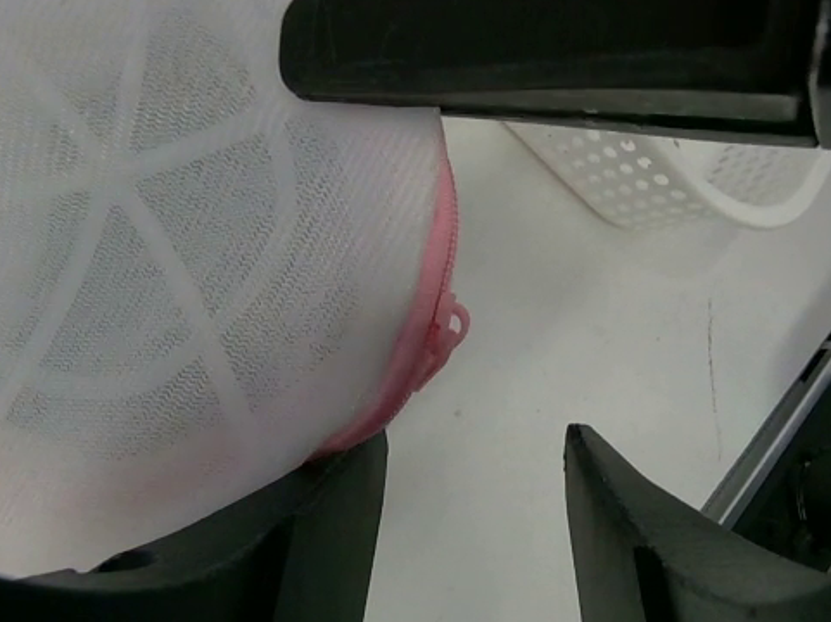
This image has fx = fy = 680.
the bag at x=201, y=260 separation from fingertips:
2.7 inches
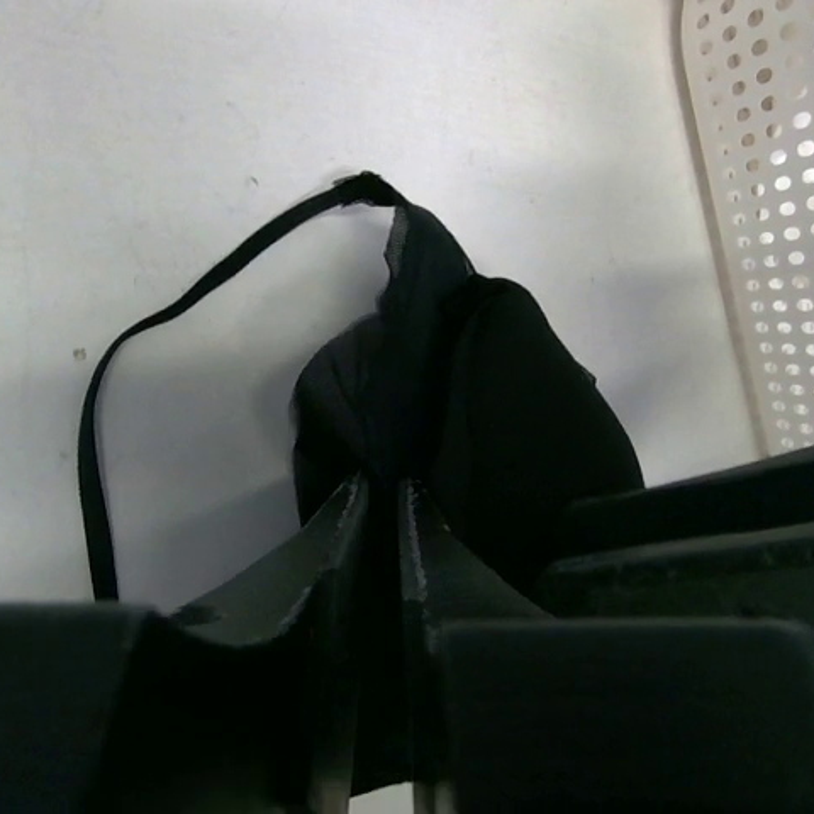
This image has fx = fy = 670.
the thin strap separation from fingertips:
3.9 inches
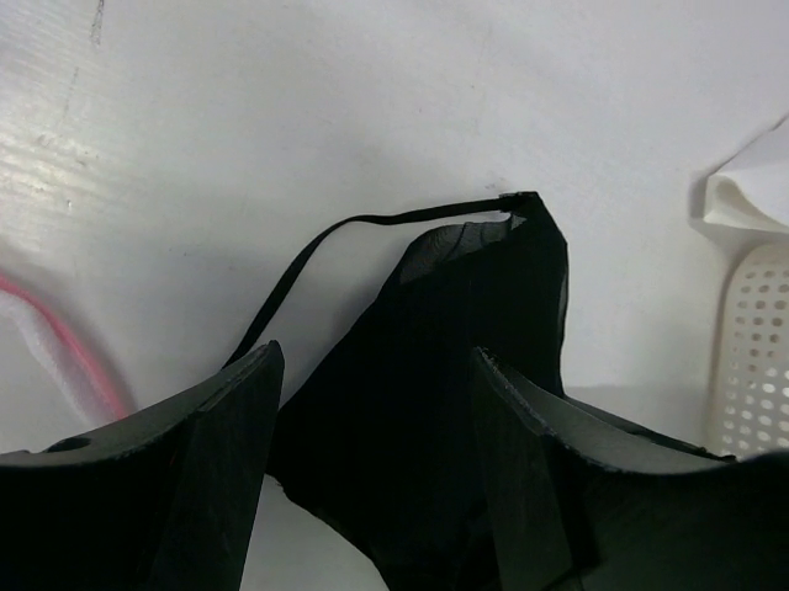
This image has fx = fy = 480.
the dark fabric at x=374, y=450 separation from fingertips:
2.6 inches
